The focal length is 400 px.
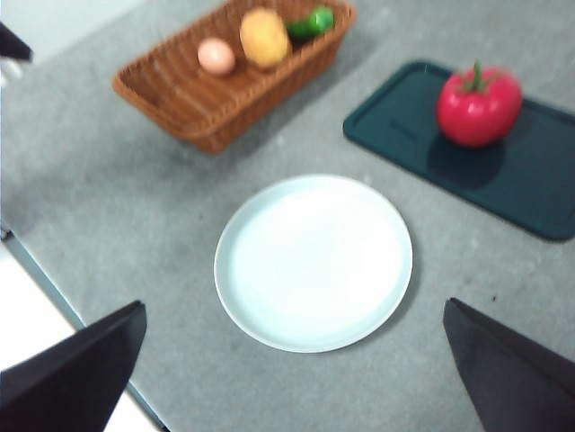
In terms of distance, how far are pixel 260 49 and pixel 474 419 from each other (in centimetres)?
46.3

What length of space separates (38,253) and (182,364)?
0.234 metres

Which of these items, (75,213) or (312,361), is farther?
(75,213)

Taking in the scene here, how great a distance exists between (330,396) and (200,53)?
1.508 ft

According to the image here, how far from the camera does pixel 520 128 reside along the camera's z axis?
0.444m

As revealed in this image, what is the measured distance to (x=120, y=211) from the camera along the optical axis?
475 mm

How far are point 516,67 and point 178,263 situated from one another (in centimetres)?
46.7

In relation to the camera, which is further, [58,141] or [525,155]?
[58,141]

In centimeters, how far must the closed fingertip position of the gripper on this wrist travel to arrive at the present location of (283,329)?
24.4

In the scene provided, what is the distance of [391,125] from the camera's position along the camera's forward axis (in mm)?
479

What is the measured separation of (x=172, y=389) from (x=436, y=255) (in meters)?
0.263

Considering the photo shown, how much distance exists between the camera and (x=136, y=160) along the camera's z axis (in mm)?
522

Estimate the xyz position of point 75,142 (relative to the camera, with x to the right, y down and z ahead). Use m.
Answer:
(-0.303, -0.100, 0.563)

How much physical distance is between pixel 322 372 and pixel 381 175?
0.707 ft

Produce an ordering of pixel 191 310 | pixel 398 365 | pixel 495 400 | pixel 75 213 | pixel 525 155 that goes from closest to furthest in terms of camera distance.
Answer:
pixel 495 400 < pixel 398 365 < pixel 191 310 < pixel 525 155 < pixel 75 213

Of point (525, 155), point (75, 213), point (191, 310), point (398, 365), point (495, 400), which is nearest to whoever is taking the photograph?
point (495, 400)

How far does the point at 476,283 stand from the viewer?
0.357 m

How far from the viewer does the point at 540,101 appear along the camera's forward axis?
0.465 meters

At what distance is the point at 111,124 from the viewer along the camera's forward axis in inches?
22.57

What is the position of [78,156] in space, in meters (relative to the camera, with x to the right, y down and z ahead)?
(-0.290, -0.079, 0.546)

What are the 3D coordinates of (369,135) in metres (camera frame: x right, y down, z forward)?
(0.088, -0.093, 0.474)

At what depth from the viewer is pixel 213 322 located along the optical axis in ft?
1.233

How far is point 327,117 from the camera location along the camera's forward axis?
0.511 metres

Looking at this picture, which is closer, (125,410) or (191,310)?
(125,410)

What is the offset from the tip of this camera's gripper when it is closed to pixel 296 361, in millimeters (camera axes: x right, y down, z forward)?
(1, 94, 220)

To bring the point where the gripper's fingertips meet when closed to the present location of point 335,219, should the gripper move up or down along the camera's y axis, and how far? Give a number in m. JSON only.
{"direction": "up", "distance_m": 0.025}

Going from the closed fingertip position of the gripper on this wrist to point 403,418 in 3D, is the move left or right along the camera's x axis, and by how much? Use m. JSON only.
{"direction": "right", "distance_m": 0.081}
